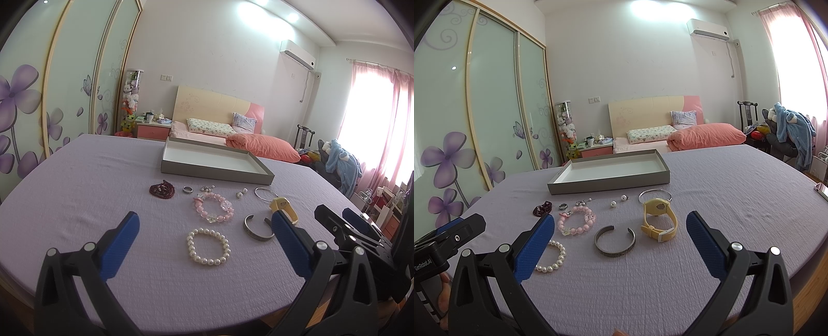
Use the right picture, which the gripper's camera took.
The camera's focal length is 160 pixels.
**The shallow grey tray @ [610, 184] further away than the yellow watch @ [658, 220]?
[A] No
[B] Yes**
B

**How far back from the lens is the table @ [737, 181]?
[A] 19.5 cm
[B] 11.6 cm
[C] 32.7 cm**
C

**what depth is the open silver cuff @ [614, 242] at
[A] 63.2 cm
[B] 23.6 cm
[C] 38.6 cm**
B

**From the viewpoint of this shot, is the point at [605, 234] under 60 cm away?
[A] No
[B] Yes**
B

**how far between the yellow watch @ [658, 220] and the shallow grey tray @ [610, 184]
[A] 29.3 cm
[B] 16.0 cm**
B

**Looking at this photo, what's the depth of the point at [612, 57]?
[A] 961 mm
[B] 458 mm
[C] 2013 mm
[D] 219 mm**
C

